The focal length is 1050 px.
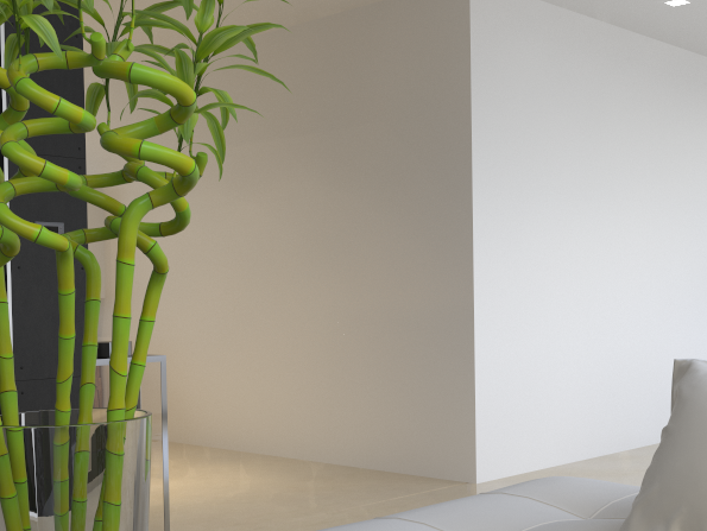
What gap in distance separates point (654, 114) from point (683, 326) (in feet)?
5.19

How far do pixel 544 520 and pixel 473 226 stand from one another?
3.38 metres

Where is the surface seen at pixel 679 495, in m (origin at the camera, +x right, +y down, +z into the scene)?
(0.67, 0.48, 2.12)

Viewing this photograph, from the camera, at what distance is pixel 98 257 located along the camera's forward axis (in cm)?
879

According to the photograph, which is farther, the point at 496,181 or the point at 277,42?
the point at 277,42

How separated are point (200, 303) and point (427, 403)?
2326 mm

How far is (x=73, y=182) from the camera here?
1083 millimetres

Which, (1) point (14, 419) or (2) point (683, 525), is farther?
(2) point (683, 525)

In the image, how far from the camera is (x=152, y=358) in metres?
4.09

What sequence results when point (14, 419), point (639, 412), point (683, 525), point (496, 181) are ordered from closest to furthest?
point (14, 419) → point (683, 525) → point (496, 181) → point (639, 412)

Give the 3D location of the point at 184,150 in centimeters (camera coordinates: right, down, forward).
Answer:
(-125, -85, 803)

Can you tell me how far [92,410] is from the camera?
137cm

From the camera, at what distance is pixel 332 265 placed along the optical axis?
6870 millimetres

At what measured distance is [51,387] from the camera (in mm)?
3737

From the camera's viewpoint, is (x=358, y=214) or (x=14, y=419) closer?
(x=14, y=419)

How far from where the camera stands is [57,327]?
3764 millimetres

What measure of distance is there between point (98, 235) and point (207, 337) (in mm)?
6399

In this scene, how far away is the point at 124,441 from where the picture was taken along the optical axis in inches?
48.3

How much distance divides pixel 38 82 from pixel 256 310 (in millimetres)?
3802

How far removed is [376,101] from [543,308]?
1.65m

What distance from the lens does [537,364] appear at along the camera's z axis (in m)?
6.43

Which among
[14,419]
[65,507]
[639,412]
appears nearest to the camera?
[65,507]

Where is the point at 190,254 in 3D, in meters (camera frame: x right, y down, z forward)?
(-1.21, -0.08, 7.97)
